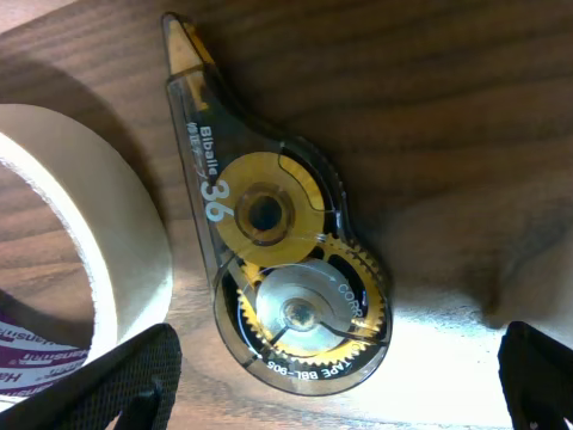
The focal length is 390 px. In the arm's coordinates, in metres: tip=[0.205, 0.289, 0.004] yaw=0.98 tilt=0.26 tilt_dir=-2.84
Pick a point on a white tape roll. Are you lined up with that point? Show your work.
White tape roll: pixel (68, 163)
Spot straight below the gripper: (339, 344)
Error right in the image ≈ -0.068 m
Error up in the image ≈ 0.045 m
Image right, in the arm's axes = (cos(yaw), sin(yaw)) = (cos(0.98), sin(0.98)) = (0.557, 0.830)
Image up, in the arm's axes = (-sin(yaw), cos(yaw)) = (-0.830, 0.557)
Move = error right × image right + error up × image up = -0.068 × (0.557, 0.830) + 0.045 × (-0.830, 0.557) = (-0.075, -0.031) m
New position = tip + move = (0.205, 0.289) + (-0.075, -0.031) = (0.130, 0.258) m
Distance to move = √((-0.075)² + (-0.031)²) = 0.081 m
Lined up (within 0.02 m)? 0.081 ≥ 0.02, so no
